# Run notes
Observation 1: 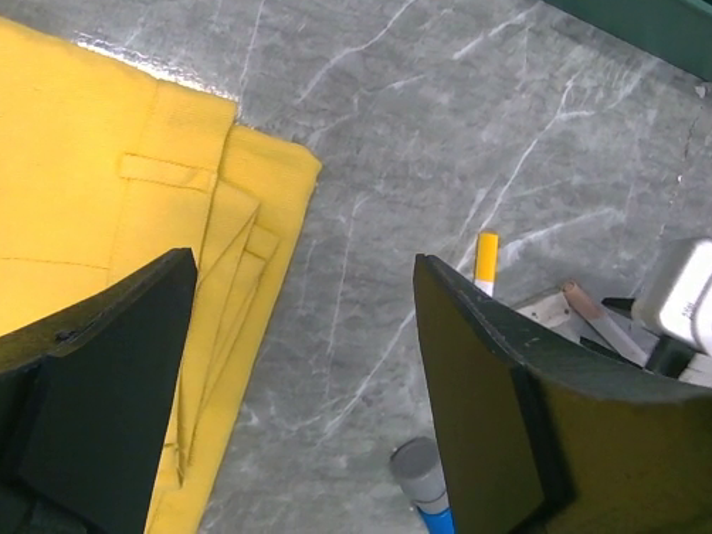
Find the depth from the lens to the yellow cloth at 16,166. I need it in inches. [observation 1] Around 9.8 inches.
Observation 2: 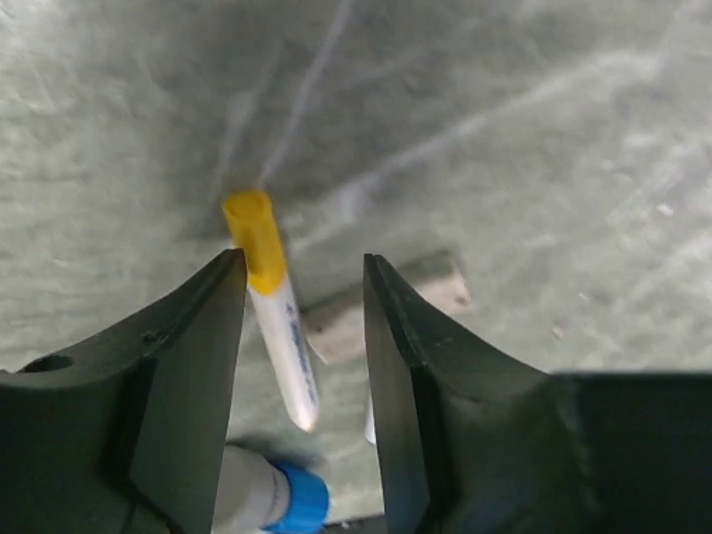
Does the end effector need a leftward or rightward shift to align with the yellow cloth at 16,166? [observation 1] Left.
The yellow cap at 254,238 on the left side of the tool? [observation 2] Yes.
